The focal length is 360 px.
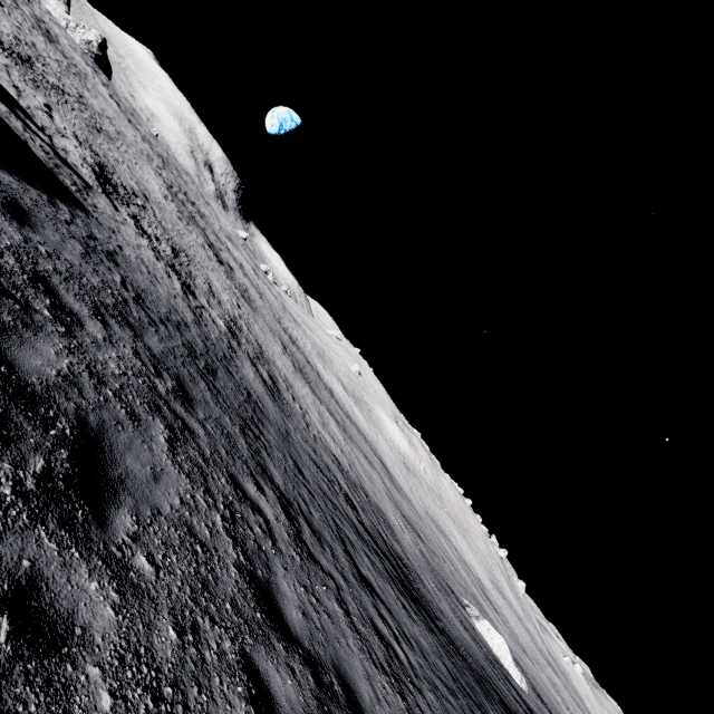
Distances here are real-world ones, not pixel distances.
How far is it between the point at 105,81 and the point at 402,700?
94081 millimetres

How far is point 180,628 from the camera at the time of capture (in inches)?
108

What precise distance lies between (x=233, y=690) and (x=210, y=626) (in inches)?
19.5

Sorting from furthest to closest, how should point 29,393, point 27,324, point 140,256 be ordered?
point 140,256 > point 27,324 > point 29,393

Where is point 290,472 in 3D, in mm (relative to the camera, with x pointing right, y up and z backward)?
(-1938, -3371, -10422)

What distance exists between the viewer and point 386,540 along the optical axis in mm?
18344

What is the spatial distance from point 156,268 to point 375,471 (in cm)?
2989

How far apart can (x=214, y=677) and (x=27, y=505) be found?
1849 millimetres

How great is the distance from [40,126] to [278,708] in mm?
20891

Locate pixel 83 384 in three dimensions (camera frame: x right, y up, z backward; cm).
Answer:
(-312, -31, -406)

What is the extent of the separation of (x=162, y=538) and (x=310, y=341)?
75102 mm

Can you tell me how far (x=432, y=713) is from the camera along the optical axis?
6.28m

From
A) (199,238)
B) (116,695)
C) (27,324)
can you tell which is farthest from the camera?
(199,238)

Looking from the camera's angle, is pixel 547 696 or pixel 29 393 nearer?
pixel 29 393

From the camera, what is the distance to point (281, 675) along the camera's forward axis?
3418 millimetres

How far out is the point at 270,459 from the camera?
9453 mm

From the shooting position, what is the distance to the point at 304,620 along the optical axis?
15.1ft

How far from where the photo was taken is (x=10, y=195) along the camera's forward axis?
655 cm

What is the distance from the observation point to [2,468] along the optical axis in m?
2.41

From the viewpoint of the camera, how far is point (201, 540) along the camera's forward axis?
12.7ft

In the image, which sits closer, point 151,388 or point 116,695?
point 116,695

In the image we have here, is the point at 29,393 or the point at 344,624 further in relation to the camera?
the point at 344,624

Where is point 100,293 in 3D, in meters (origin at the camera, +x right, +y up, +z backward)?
(-5.02, 1.24, -7.00)
